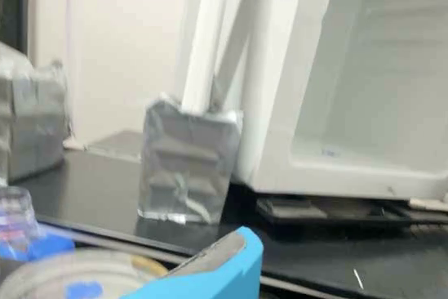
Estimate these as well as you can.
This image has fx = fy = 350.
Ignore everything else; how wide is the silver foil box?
9.2 centimetres
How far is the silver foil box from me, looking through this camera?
35.9 centimetres
